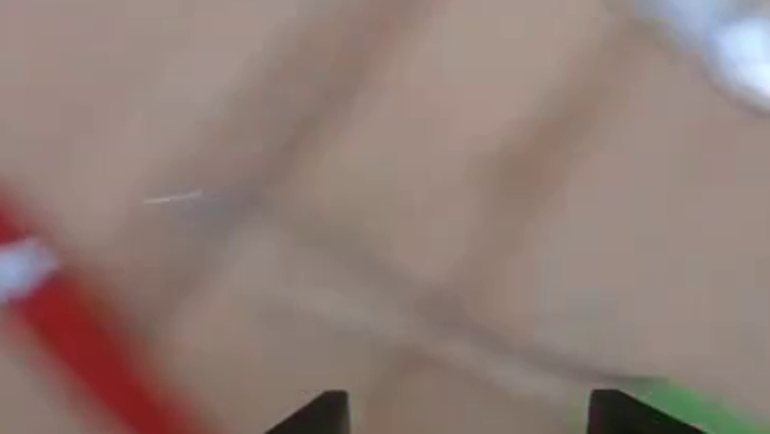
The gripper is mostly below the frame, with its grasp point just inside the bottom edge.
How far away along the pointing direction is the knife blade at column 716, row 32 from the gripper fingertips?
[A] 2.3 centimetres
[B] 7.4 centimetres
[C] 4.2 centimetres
B
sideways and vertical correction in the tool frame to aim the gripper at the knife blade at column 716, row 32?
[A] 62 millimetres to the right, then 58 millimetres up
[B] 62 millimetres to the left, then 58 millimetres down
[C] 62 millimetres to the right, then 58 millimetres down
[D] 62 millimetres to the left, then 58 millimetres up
A
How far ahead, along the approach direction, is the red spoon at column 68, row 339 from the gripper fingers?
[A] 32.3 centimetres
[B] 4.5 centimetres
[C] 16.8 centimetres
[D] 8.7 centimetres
B
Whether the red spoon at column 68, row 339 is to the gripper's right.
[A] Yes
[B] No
B
